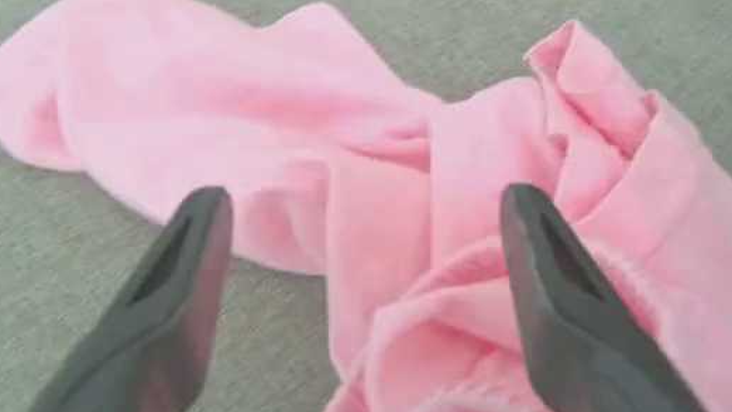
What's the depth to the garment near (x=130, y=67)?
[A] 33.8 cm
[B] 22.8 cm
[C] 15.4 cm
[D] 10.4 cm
[B] 22.8 cm
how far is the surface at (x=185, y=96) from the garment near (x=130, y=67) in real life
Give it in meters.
0.022 m.
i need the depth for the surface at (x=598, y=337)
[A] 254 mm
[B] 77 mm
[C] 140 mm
[B] 77 mm
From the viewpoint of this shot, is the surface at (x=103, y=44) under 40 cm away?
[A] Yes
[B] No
[A] Yes
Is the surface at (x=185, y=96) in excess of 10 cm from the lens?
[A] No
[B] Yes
[B] Yes
